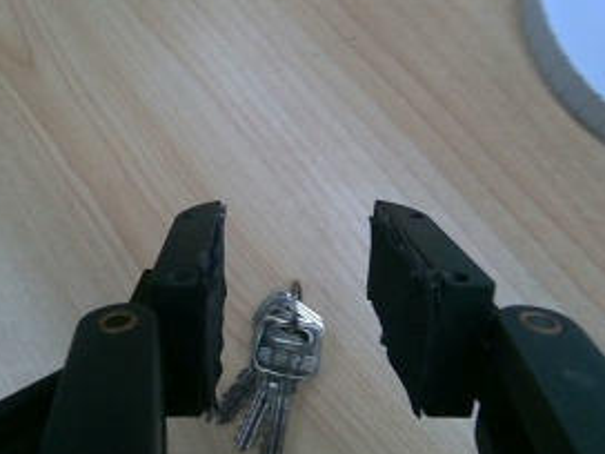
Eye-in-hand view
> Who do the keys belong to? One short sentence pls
I can't tell who owns the keys from a photo.
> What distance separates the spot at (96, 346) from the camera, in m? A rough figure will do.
about 0.06 meters
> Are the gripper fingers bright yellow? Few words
No, they're black.
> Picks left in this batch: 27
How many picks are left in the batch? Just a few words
27 picks left
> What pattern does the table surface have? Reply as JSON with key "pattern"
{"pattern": "wood grain"}
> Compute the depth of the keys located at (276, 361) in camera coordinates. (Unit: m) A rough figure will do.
about 0.17 meters
